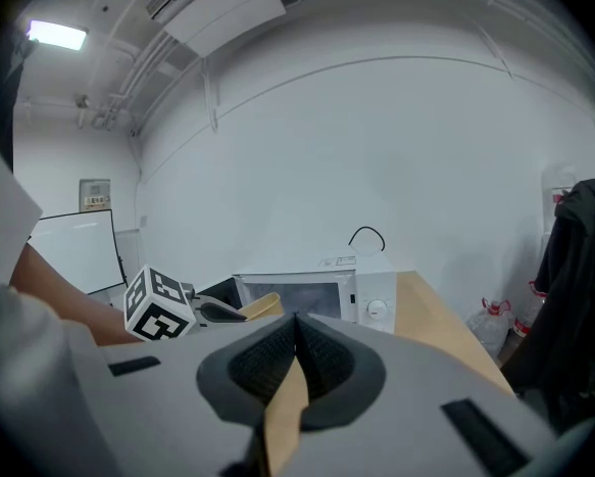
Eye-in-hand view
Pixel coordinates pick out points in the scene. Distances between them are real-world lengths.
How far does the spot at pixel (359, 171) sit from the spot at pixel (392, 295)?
69.4cm

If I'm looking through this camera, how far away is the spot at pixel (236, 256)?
109.7cm

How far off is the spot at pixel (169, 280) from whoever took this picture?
17.5cm

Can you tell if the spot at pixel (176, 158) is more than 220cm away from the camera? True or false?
false

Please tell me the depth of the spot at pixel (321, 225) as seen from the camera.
86.7cm

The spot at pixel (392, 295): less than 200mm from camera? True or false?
false

